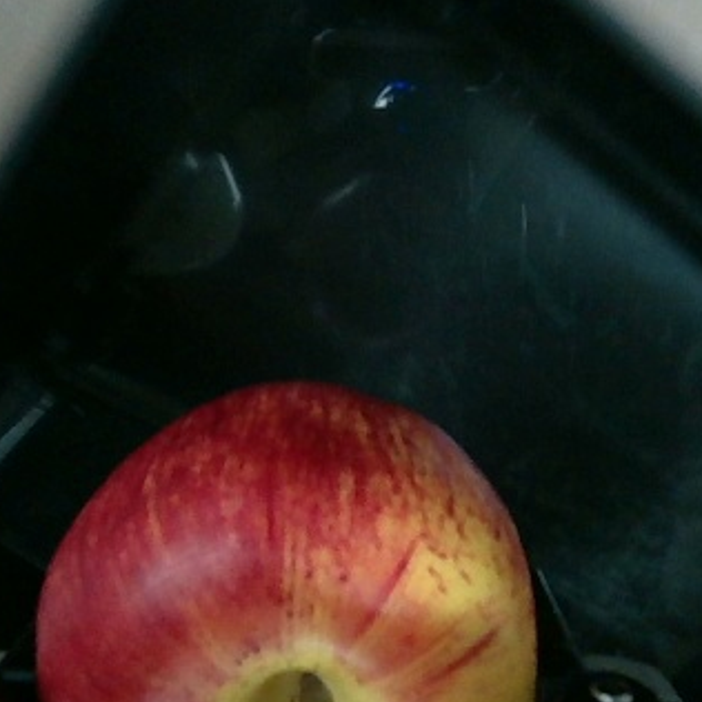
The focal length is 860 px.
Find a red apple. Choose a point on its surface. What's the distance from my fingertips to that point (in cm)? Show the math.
Where the fingertips would meet: at (310, 646), depth ~ 16.4 cm
Red apple: at (292, 623), depth ~ 10.6 cm
Forward = object depth - fingertip depth = 10.6 - 16.4 = -5.8 cm
Right of the fingertips ~ 0.1 cm
Down from the fingertips ~ -2.5 cm
Straight-line distance = sqrt(forward**2 + right**2 + down**2) = sqrt((-5.8)**2 + 0.1**2 + (-2.5)**2) = 6.3 cm
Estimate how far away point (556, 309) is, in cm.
24.4
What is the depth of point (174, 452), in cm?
12.0
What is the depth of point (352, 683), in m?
0.109
